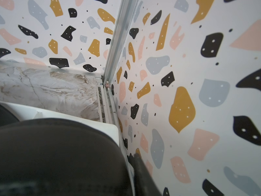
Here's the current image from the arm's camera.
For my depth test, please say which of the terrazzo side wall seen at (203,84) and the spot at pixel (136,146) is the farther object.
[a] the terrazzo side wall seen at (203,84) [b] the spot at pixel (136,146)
b

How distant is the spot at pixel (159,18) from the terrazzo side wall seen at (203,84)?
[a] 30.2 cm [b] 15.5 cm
b

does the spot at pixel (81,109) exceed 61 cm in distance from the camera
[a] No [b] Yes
a

